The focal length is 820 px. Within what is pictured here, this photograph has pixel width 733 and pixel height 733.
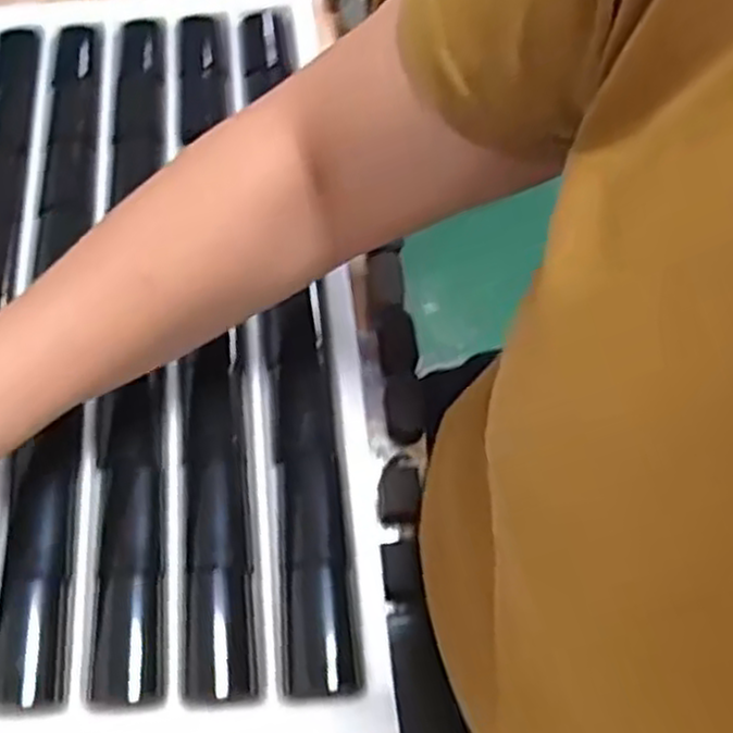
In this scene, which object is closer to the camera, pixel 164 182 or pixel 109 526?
pixel 164 182

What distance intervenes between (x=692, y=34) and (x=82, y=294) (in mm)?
241

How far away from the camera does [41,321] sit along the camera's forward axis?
0.34 m

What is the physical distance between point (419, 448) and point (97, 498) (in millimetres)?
172

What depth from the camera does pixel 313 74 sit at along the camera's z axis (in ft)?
1.14

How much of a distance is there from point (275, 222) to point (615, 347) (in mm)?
166

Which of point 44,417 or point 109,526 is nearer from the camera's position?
point 44,417

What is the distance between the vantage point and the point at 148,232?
341 millimetres

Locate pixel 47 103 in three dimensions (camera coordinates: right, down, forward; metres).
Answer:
(-0.219, -0.180, 0.538)

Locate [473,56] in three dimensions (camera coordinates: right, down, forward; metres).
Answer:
(0.033, -0.102, 0.283)

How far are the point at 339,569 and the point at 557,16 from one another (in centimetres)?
25.6

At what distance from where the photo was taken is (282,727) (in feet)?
1.17

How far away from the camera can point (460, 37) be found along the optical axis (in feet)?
0.94

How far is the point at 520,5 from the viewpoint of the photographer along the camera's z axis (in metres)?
0.27

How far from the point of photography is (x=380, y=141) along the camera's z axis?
32.6 cm

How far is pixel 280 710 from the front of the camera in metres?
0.36

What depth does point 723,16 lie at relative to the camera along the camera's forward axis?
0.22 m

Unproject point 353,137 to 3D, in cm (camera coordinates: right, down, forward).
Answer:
(-0.7, -8.9, 32.7)

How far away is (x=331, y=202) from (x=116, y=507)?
0.19 metres
